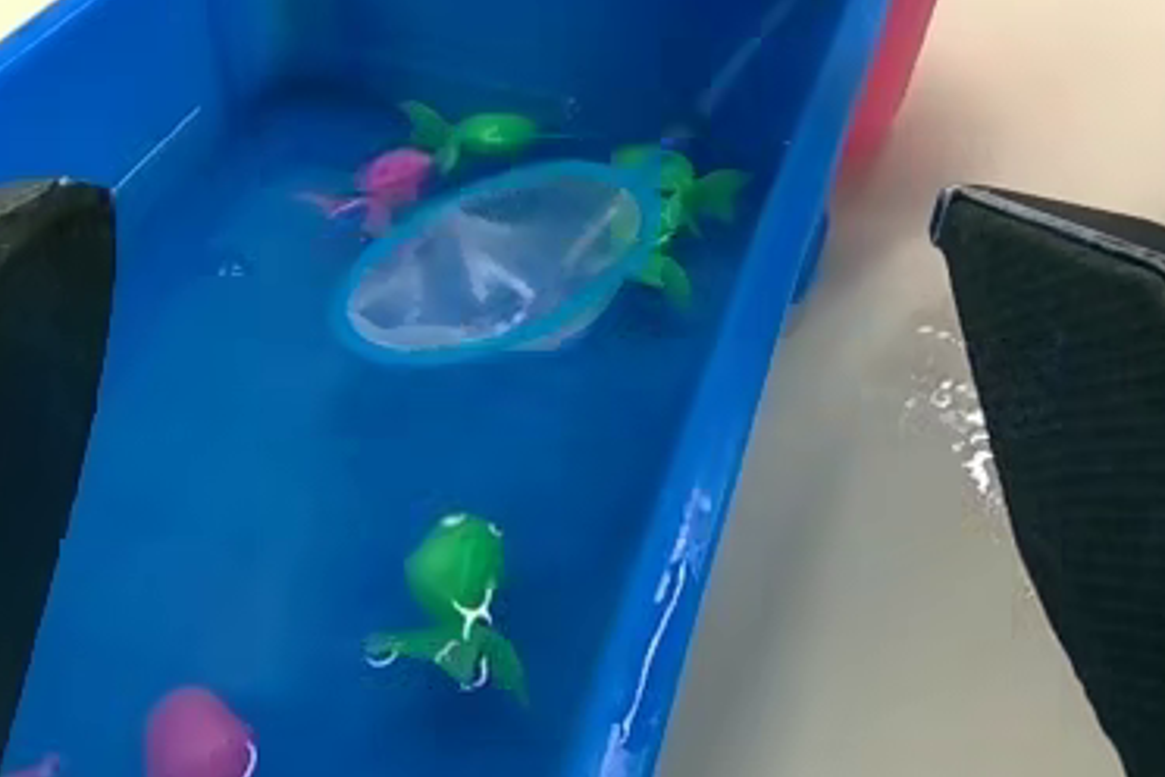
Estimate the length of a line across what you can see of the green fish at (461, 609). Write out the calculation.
Actual size ≈ 3.0 cm
Edge pixels: (445, 672), (486, 521)
Size in pixels = √((486 - 445)² + (672 - 521)²) = 156 px
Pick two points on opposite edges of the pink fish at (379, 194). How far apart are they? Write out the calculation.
Actual size ≈ 3.2 cm
Edge pixels: (337, 218), (433, 166)
Size in pixels = √((433 - 337)² + (218 - 166)²) = 109 px
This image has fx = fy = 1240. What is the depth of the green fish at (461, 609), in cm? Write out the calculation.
Depth = focal length × actual size / size in pixels = 1240 × 3.0 / 156 = 23.8 cm
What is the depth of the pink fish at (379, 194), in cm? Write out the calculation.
Depth = focal length × actual size / size in pixels = 1240 × 3.2 / 109 = 36.4 cm
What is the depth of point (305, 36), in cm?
38.3
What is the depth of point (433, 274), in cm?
32.4
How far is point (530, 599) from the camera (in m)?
0.24
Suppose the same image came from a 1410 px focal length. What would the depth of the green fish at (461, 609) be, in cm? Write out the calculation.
Depth = focal length × actual size / size in pixels = 1410 × 3.0 / 156 = 27.1 cm
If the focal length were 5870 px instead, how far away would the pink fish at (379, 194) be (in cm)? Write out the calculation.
Depth = focal length × actual size / size in pixels = 5870 × 3.2 / 109 = 172.3 cm
